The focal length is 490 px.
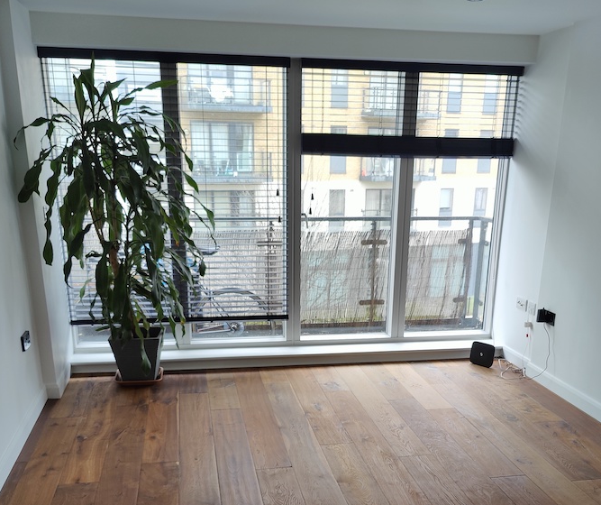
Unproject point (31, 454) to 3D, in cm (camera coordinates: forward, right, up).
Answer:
(252, -136, -102)

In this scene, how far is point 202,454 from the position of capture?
8.22 ft

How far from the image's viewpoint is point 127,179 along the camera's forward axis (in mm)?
2757

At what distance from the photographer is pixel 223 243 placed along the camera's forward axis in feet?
11.3

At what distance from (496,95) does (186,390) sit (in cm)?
297

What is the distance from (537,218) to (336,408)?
1876mm

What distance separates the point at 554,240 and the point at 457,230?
2.42ft

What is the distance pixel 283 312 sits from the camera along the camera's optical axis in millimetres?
3604

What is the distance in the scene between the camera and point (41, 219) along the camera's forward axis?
2922 mm

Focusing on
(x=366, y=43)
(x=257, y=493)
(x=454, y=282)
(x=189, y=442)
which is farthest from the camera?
(x=454, y=282)

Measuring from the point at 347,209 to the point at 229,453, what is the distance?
1850mm

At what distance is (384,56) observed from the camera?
3214 millimetres

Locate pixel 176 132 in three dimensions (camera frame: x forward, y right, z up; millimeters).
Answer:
(3231, -809, 785)

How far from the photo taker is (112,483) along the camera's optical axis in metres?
2.28

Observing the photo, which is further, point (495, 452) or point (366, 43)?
point (366, 43)

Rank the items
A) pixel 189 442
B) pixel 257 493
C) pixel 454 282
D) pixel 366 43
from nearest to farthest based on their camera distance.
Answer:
pixel 257 493 → pixel 189 442 → pixel 366 43 → pixel 454 282

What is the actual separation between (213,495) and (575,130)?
290cm

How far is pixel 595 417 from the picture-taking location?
2.84 metres

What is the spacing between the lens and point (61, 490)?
2.24 m

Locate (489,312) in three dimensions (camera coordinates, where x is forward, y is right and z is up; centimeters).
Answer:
(385, 152, -48)

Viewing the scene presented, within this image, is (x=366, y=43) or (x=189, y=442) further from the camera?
(x=366, y=43)

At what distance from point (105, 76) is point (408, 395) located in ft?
9.22

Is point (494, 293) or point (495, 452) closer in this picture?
point (495, 452)
